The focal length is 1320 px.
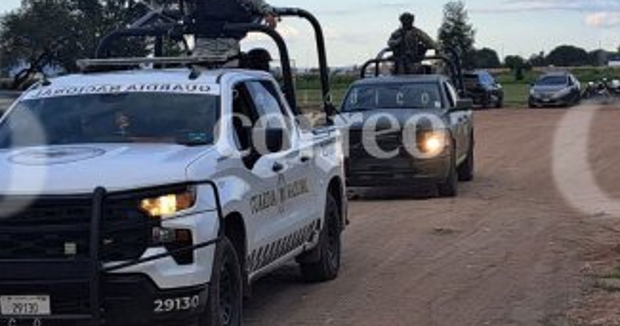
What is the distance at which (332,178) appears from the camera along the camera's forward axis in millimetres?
12070

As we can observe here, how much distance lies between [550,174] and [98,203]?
1627 cm

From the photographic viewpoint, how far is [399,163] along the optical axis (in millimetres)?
18571

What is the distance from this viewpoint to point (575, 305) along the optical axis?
10.2m

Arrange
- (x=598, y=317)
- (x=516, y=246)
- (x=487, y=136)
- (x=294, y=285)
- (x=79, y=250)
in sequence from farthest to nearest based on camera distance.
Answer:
(x=487, y=136) > (x=516, y=246) > (x=294, y=285) > (x=598, y=317) > (x=79, y=250)

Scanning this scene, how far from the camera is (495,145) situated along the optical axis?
99.2 ft

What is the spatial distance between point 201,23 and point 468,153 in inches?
380

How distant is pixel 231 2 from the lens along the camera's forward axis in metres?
12.4

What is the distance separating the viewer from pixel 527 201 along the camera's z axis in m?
18.7

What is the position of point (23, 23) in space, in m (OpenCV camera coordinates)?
(-12.31, -5.99, 56.99)

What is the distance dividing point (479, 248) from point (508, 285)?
7.77 feet

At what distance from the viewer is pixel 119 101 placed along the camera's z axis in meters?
9.64

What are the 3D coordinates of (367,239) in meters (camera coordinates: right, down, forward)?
(0.64, 0.85, 14.73)

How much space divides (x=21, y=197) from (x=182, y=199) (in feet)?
3.14

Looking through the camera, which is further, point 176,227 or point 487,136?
point 487,136

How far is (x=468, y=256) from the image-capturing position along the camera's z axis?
13.1 m

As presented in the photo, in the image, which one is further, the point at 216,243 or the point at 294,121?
the point at 294,121

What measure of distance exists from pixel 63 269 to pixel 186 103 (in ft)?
6.90

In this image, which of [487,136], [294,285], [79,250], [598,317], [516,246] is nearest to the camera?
[79,250]

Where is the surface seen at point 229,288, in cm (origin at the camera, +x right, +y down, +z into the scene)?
(-52, 82, 872)

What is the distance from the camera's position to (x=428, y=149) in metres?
18.6

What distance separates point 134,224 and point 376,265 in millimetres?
5016

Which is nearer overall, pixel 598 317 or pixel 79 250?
pixel 79 250
